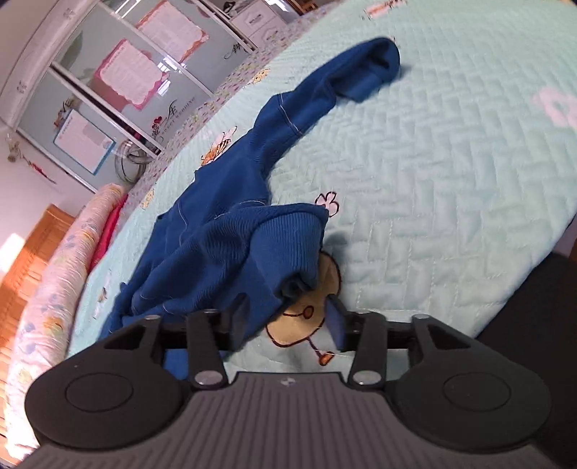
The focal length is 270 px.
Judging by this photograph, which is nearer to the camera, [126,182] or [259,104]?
[259,104]

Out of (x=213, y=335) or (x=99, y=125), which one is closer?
(x=213, y=335)

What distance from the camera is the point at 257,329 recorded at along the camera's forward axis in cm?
19.6

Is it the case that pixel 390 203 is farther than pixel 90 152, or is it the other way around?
pixel 90 152

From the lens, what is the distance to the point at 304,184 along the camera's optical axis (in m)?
0.26

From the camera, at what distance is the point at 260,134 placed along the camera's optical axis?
349mm

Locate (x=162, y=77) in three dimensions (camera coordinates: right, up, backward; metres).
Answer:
(-1.115, 1.395, -1.872)

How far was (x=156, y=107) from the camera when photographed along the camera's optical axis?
2.00 metres

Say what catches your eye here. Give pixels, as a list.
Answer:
- ribbed hem band (285, 249)

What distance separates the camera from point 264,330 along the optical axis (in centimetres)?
19.6

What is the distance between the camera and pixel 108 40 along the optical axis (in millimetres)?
1464

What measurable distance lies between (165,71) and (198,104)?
456 mm

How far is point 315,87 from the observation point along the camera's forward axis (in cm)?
31.9

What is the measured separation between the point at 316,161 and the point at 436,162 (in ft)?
0.43

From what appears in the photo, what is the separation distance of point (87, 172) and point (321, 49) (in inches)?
101.08

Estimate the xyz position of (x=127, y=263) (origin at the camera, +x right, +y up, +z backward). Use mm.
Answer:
(-435, -75, -626)

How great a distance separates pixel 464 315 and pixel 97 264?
4.537 ft

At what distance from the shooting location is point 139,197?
1104 millimetres
